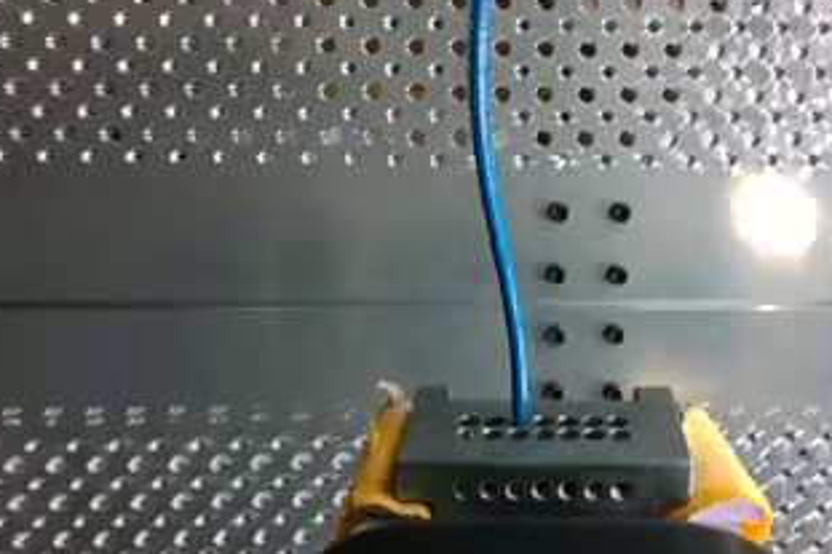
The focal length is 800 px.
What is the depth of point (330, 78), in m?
0.371
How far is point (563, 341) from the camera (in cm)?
39.9
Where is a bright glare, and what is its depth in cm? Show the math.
Pixel: (774, 204)
Endpoints: (734, 215), (817, 215)
Span in pixels = 817 − 734 = 83 px
Actual span ≈ 4.1 cm
Depth = focal length × actual span ÷ span in pixels = 800 × 4.1 ÷ 83 = 39.5 cm
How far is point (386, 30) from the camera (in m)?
0.369
